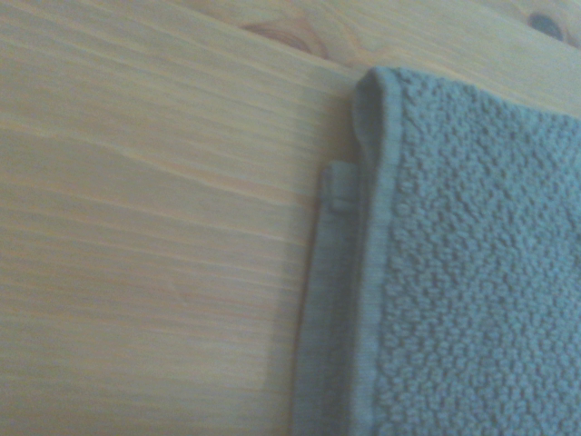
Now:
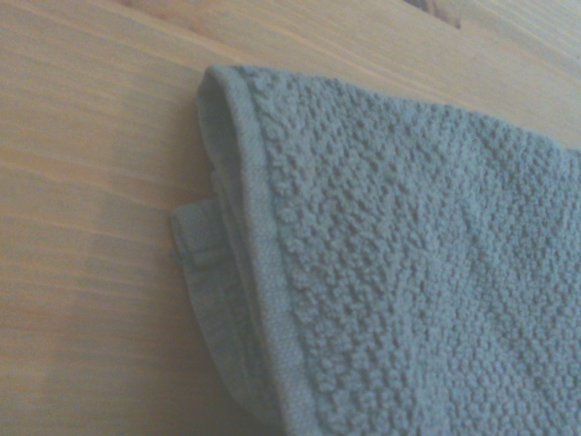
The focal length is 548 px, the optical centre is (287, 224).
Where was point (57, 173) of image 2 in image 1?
[271, 194]
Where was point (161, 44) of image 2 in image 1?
[339, 86]
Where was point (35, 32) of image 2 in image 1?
[253, 83]
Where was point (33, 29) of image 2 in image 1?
[251, 81]
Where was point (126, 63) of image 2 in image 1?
[315, 103]
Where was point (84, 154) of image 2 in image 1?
[289, 179]
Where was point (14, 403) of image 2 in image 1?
[250, 367]
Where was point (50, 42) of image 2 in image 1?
[263, 90]
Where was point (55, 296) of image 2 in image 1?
[274, 289]
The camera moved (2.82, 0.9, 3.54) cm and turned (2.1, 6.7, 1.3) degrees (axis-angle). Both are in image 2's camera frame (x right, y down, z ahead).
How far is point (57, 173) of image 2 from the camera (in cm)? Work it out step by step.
Same point in image 1: (271, 194)
Lens distortion: small
Without the rotation = (271, 194) rotated by (-2.1, -6.7, -1.3) degrees = (206, 215)
Shift in x = 206 − 57 = 149 px
Pixels from centre = 206 − 287 = -81 px
Depth = (focal length × move right − pixels from centre × move ahead) ÷ shift = (548 × 2.82 − (-81) × 3.54) ÷ 149 = (1545.36 − (-286.74)) ÷ 149 = 1832.1 ÷ 149 = 12.3 cm
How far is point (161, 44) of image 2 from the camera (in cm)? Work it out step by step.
Same point in image 1: (339, 86)
Lens distortion: small
Without the rotation = (339, 86) rotated by (-2.1, -6.7, -1.3) degrees = (272, 107)
Shift in x = 272 − 161 = 111 px
Pixels from centre = 272 − 287 = -15 px
Depth = (focal length × move right − pixels from centre × move ahead) ÷ shift = (548 × 2.82 − (-15) × 3.54) ÷ 111 = (1545.36 − (-53.1)) ÷ 111 = 1598.46 ÷ 111 = 14.4 cm
